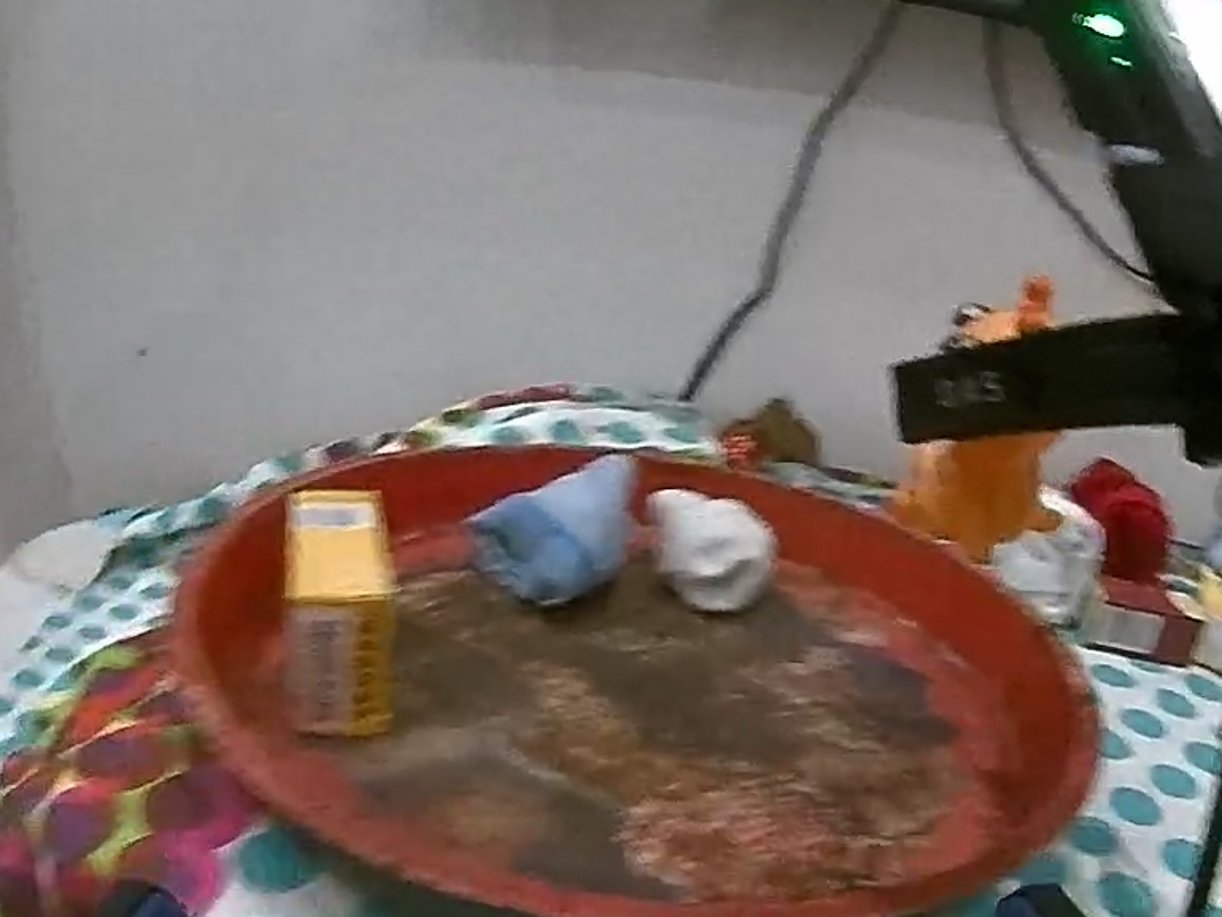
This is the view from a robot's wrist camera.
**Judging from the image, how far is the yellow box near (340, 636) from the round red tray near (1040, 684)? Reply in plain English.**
9.8 in or so.

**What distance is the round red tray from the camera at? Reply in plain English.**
Maybe 13.4 in.

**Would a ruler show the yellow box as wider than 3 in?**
No

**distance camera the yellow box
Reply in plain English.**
Somewhere near 11.4 in.

